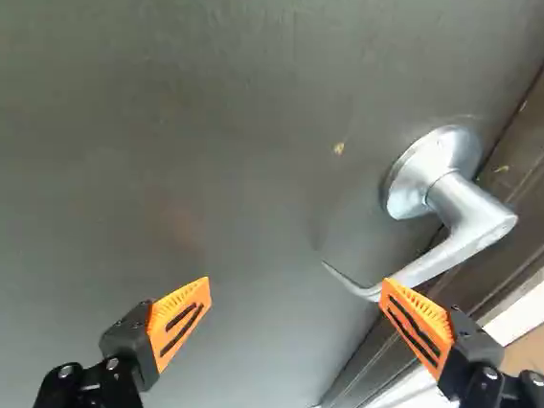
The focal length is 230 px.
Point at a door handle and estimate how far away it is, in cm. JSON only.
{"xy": [428, 181], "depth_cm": 17.9}
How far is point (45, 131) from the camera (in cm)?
10.1
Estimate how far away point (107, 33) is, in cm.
8.7
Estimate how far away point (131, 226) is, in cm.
14.5
